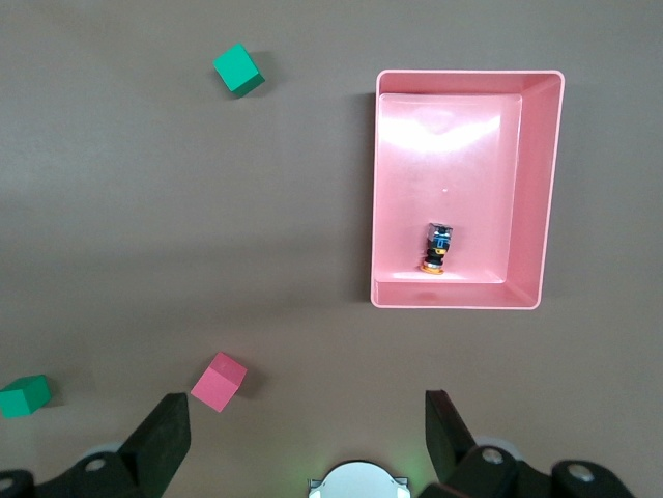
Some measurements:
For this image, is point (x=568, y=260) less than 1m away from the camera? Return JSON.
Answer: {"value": true}
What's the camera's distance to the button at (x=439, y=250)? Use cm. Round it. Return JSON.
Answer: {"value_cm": 62}
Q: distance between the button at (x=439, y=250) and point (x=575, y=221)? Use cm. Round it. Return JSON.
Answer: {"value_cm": 23}
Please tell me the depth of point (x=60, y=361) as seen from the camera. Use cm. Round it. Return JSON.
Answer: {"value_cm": 72}
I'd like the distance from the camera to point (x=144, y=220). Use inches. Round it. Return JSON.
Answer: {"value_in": 26}
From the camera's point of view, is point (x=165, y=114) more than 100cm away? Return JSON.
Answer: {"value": false}
